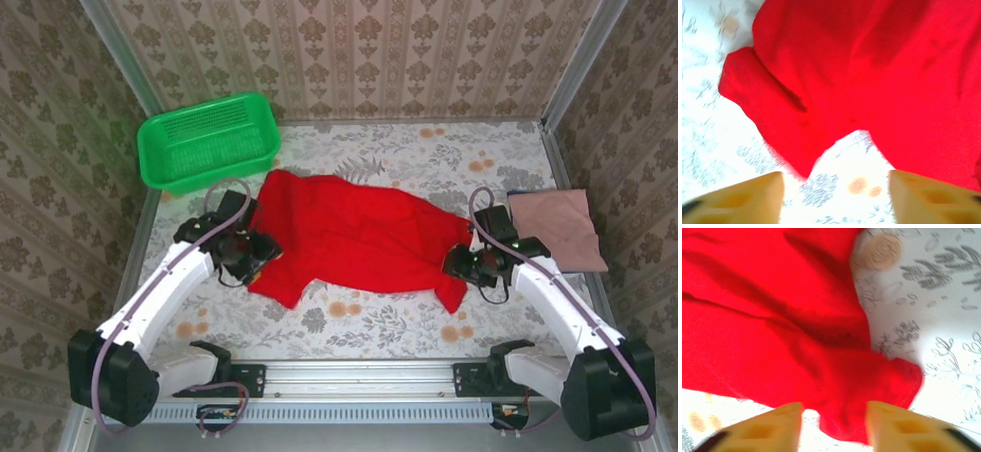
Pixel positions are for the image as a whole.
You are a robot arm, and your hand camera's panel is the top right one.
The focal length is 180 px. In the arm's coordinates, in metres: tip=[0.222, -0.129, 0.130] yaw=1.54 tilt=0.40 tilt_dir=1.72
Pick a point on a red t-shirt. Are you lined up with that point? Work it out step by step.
Red t-shirt: at (869, 70)
Spot straight below the gripper: (795, 111)
Error right in the image: about 0.083 m
Error up in the image: about 0.035 m
Image right, in the arm's axes = (cos(yaw), sin(yaw)) = (cos(1.54), sin(1.54)) = (0.031, 1.000)
Image up, in the arm's axes = (-sin(yaw), cos(yaw)) = (-1.000, 0.031)
Move = error right * image right + error up * image up = 0.083 * (0.031, 1.000) + 0.035 * (-1.000, 0.031) = (-0.032, 0.084) m
Goal = tip + move = (0.222, -0.129) + (-0.032, 0.084) = (0.190, -0.045) m
Length of the move = sqrt((-0.032)^2 + 0.084^2) = 0.090 m
Lined up (within 0.02 m)? 0.090 >= 0.02, so no
